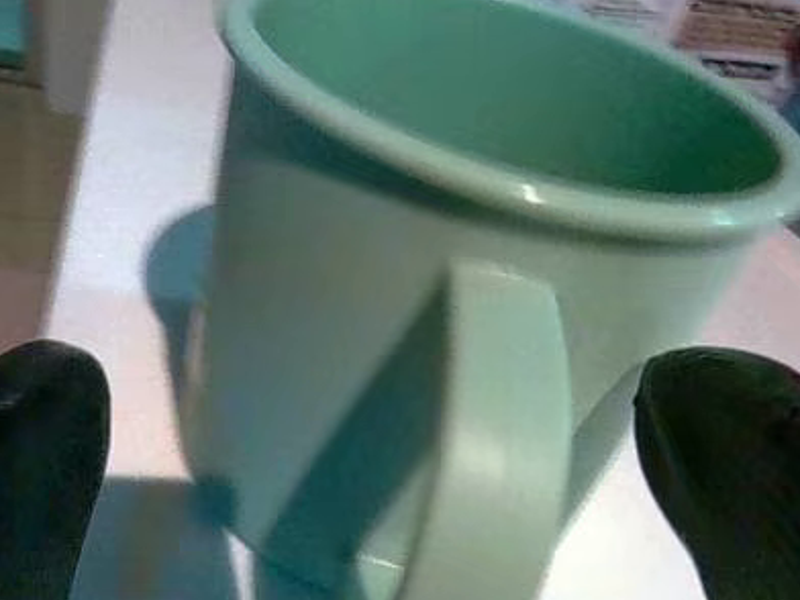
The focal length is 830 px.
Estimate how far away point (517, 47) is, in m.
0.148
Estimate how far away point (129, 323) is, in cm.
17.7
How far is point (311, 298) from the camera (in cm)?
10.6
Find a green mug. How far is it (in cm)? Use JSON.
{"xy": [488, 201], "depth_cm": 8.5}
